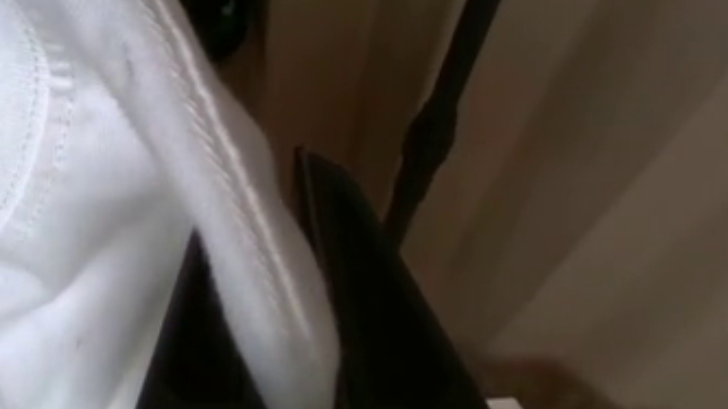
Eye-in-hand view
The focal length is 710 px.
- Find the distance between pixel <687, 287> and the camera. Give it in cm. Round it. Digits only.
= 93
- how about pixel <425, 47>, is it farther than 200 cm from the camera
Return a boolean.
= False
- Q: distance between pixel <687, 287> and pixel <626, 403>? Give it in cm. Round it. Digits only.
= 31
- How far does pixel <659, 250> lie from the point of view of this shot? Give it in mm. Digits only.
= 903
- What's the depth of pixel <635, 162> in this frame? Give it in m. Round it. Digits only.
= 0.81
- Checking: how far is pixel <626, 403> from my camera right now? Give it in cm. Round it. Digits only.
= 116
